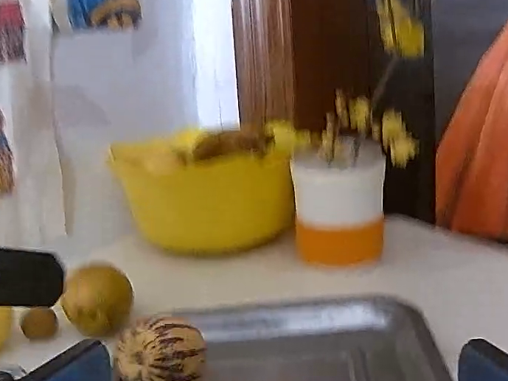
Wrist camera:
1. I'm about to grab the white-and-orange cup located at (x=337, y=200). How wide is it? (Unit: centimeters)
7.3 cm
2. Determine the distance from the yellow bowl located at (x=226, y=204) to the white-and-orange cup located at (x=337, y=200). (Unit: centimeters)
10.0 cm
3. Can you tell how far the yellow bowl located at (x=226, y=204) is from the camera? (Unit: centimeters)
48.0 cm
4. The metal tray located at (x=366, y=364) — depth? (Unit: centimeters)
32.6 cm
